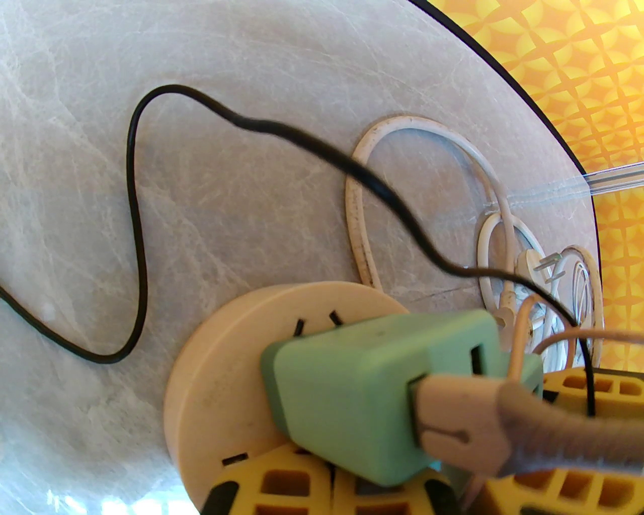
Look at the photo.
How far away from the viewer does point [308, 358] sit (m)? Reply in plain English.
I'd say 0.065 m.

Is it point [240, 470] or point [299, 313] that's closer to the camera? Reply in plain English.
The closer one is point [240, 470].

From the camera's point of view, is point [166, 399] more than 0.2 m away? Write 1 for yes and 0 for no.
0

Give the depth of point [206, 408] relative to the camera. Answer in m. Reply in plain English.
0.076 m from the camera.

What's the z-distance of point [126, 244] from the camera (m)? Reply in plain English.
I'd estimate 0.094 m.

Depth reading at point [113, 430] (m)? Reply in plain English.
0.084 m or so.

